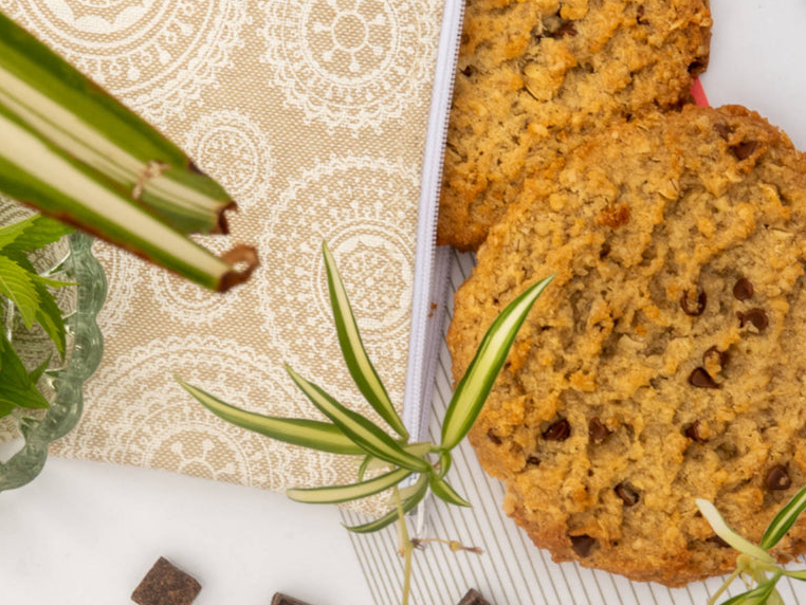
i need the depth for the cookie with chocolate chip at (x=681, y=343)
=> I'd say 316mm.
